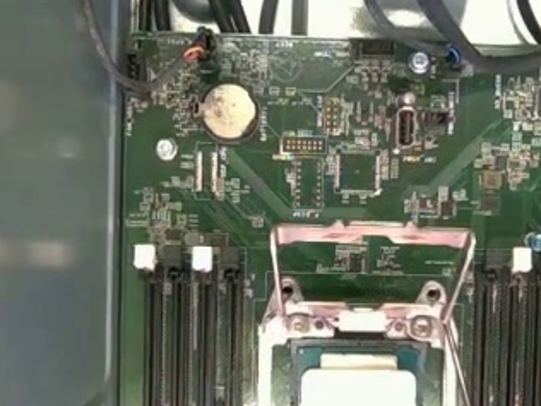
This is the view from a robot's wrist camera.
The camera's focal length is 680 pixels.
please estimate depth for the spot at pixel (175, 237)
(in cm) Approximately 26.5 cm
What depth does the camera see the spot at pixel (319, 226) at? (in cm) Approximately 25.9 cm
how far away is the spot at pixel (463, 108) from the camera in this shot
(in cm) Approximately 25.8 cm
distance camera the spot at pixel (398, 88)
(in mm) Approximately 260 mm
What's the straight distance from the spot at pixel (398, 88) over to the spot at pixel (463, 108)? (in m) Approximately 0.026 m
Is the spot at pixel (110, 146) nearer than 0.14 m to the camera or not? No
